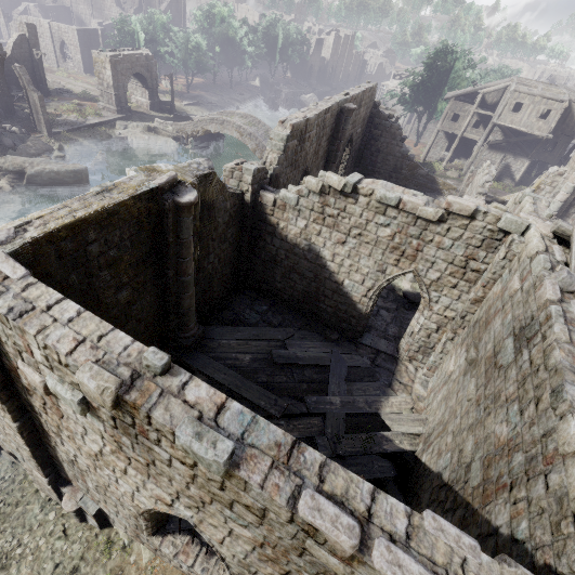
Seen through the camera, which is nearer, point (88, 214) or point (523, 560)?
point (523, 560)

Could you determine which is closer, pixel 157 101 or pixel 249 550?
pixel 249 550

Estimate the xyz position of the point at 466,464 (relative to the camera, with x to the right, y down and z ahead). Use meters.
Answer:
(3.91, 3.89, 7.85)

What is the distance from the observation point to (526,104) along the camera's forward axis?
33059 mm

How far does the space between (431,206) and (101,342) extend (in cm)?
995

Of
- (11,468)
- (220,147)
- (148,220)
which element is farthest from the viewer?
(220,147)

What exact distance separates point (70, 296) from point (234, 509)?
562 cm

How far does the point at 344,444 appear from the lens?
10853 millimetres

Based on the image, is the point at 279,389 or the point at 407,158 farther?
the point at 407,158

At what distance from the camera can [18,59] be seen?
126 ft

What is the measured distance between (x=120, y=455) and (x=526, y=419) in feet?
23.2

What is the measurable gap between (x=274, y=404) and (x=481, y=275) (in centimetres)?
779

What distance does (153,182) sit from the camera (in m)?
8.41

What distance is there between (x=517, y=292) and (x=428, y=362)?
5711mm

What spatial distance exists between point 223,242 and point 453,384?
9.15 metres

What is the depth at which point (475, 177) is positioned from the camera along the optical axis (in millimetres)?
26225

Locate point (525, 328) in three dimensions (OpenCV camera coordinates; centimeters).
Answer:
(507, 88, 768)

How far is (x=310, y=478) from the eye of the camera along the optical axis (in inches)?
154

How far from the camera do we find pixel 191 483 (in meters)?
4.66

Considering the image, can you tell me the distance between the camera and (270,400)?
11.1 metres

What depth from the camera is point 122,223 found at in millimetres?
7866

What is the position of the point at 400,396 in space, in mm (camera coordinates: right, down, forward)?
(4154, 4073, 13142)

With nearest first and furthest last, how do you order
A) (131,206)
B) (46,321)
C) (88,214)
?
(46,321) < (88,214) < (131,206)
